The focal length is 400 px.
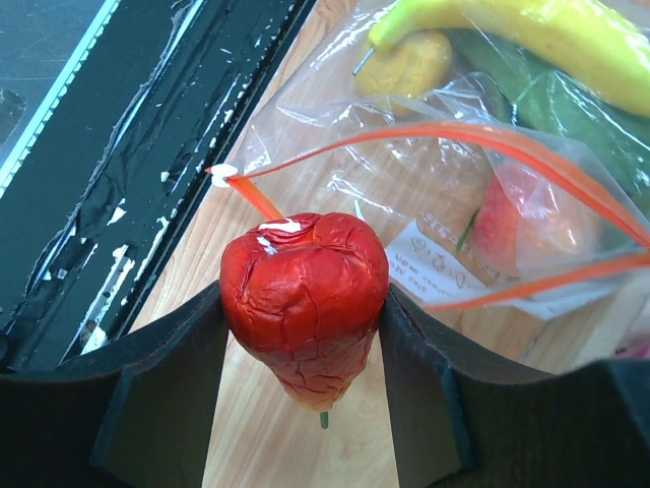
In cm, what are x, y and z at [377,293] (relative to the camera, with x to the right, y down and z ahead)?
(1.7, 1.6, 12.1)

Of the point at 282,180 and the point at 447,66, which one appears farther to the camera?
the point at 282,180

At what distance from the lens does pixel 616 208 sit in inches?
6.11

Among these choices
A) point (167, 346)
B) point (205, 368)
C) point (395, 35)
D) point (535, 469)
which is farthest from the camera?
point (395, 35)

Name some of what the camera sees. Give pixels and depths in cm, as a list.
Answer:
- red fruit (304, 301): 11.1 cm

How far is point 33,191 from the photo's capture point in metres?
0.281

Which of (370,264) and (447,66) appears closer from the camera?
(370,264)

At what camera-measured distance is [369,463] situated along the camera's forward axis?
0.866ft

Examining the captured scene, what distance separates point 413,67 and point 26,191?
0.280 metres

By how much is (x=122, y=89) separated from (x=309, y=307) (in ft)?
0.864

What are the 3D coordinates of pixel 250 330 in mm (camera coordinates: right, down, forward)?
(-21, 26, 115)

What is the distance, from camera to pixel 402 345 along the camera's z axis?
0.104 meters

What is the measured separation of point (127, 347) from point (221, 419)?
0.208 m

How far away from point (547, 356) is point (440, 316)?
6.9 cm

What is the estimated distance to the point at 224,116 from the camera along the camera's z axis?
0.291m

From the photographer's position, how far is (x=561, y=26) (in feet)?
0.683

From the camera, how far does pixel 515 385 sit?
1.79 inches

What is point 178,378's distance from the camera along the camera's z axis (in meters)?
0.091
